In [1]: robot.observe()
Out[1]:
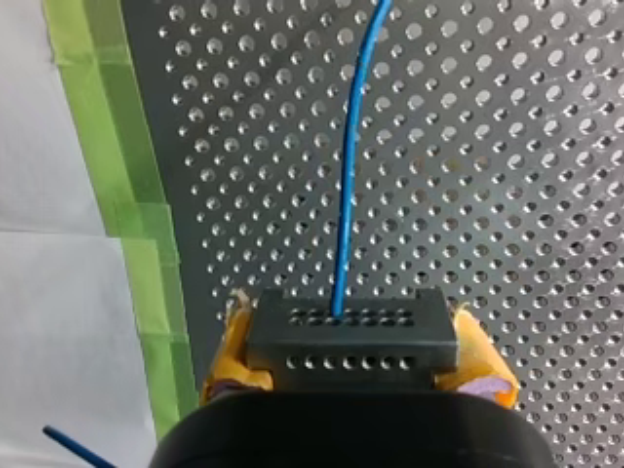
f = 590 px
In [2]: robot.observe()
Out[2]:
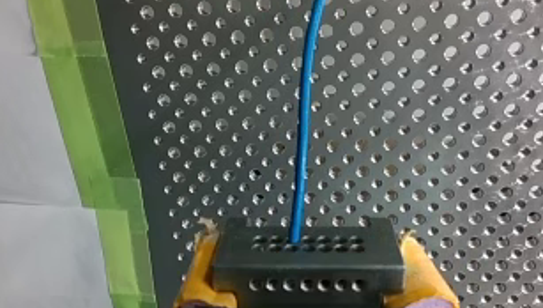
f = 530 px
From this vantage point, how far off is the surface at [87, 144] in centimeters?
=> Its depth is about 41.3 centimetres.
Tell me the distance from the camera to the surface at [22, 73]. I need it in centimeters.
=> The surface at [22, 73] sits about 40.1 centimetres away.
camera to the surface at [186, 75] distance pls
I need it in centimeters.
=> Its depth is about 38.2 centimetres.
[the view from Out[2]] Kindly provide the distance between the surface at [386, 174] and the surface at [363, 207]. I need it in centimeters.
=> ~3.2 centimetres
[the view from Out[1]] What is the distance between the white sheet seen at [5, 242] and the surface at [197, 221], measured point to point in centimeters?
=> roughly 15.5 centimetres
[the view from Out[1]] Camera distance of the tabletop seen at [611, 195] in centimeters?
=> Somewhere near 35.8 centimetres.
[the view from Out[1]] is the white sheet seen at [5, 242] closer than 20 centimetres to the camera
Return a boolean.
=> False
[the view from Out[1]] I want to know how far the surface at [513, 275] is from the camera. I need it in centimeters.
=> It's 39.4 centimetres away.
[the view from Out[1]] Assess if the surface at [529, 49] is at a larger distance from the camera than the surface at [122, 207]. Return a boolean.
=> False
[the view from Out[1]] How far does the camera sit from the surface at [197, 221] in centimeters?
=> That's 41.4 centimetres.
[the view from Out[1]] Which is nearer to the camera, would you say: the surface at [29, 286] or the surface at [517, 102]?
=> The surface at [517, 102] sits closer.
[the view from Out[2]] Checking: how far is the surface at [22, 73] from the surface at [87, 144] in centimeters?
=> The distance is about 6.6 centimetres.
